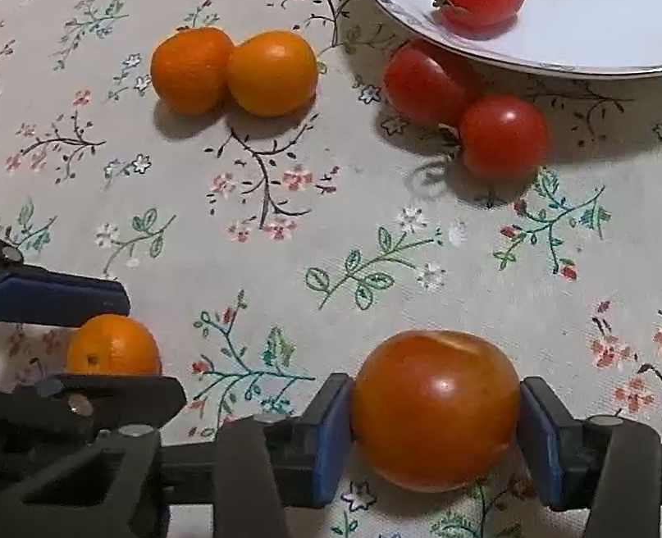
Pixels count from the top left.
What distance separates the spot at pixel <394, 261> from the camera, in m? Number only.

0.195

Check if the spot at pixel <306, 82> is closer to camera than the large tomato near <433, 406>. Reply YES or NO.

NO

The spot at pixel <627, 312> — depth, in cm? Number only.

16.6

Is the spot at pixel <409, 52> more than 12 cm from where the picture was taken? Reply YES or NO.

YES

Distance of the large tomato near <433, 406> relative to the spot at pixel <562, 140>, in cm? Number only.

12.0

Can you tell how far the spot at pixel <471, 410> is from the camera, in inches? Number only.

4.7

